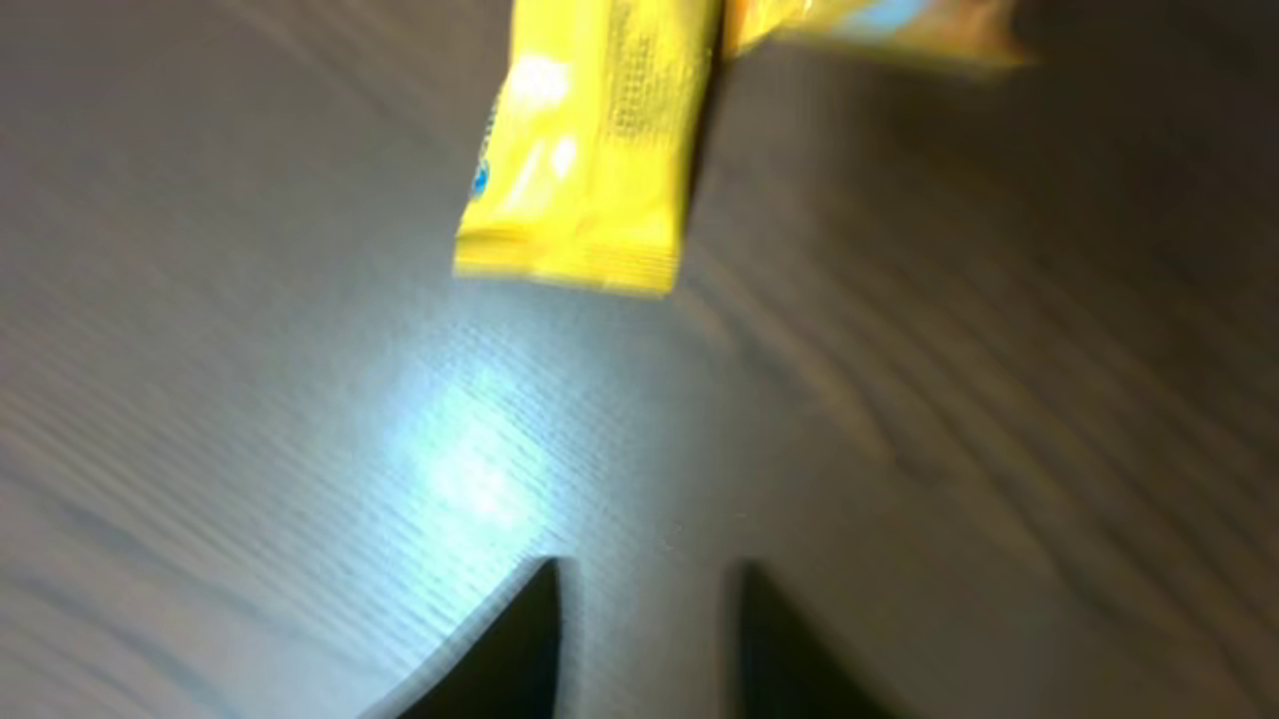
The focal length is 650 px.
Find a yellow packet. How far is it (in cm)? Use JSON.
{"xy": [580, 188], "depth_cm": 17.3}
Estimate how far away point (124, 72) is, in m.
0.200
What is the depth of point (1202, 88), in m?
0.176
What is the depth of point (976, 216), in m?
0.189
